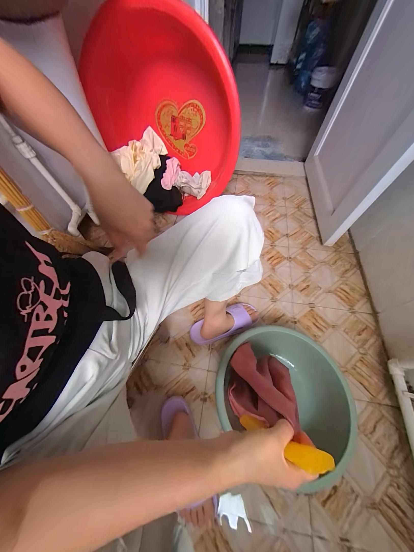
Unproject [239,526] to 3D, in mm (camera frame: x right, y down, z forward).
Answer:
(77, 591, 416)

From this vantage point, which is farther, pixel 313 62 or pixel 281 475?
pixel 313 62

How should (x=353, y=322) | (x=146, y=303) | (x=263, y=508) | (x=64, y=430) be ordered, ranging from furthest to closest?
(x=353, y=322), (x=263, y=508), (x=146, y=303), (x=64, y=430)

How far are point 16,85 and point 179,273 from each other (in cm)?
32.3

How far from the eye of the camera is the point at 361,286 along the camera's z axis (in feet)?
2.419

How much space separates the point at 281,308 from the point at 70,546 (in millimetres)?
697

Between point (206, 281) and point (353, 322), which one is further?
point (353, 322)

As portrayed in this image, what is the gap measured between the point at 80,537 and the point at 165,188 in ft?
3.198

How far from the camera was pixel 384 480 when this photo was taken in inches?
17.70

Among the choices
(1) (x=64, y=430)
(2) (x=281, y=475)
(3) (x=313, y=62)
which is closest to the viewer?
(2) (x=281, y=475)

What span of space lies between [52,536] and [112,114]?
4.574 ft

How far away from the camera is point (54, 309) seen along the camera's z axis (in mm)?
215

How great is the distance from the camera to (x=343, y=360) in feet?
1.964

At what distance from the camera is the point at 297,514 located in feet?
1.412

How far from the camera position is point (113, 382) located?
1.115ft

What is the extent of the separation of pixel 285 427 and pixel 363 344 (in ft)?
1.947

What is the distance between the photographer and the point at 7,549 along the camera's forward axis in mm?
154

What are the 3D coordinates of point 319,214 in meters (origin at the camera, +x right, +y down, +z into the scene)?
(0.578, -0.313, 0.902)

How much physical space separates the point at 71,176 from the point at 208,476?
107.3cm

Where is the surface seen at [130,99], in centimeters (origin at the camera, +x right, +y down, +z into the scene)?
(-37.5, -86.7, 86.8)

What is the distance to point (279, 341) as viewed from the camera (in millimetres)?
601

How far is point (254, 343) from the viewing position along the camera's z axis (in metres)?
0.635

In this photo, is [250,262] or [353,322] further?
[353,322]
